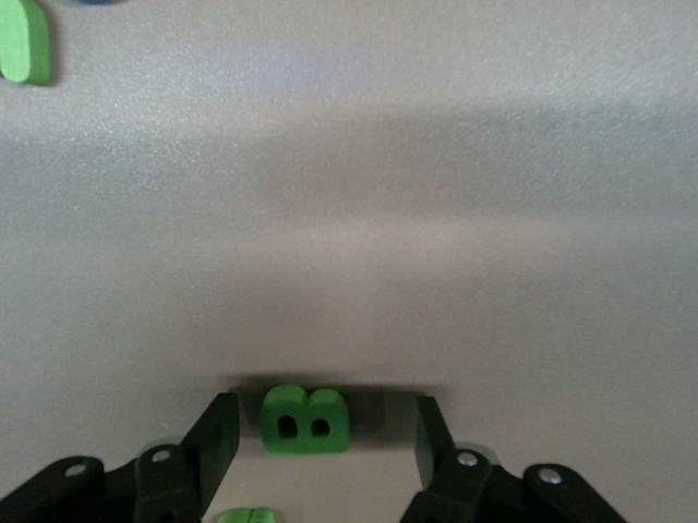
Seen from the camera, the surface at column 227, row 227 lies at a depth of 14 cm.
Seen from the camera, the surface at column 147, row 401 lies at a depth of 16 cm.
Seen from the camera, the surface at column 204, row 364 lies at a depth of 15 cm.
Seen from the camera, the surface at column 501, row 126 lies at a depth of 13 cm.
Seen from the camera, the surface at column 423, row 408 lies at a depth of 14 cm.
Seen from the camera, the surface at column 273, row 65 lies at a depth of 12 cm.
